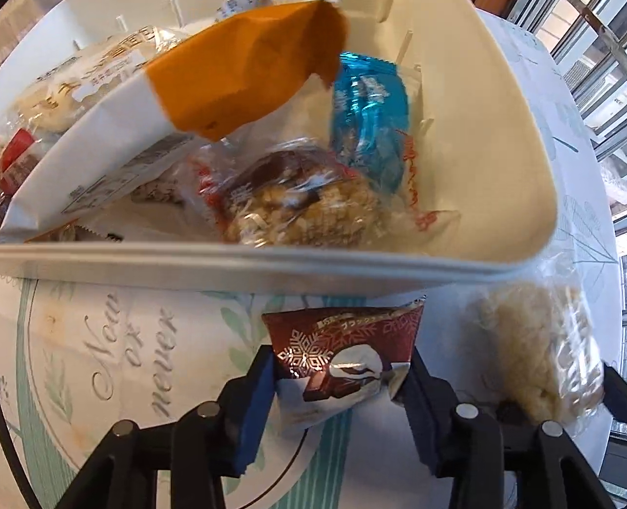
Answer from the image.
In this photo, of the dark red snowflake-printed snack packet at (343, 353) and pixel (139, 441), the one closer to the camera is pixel (139, 441).
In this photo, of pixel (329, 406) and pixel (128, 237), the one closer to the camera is pixel (329, 406).
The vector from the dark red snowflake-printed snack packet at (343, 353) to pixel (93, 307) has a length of 0.114 m.
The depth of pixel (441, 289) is 0.113 m.
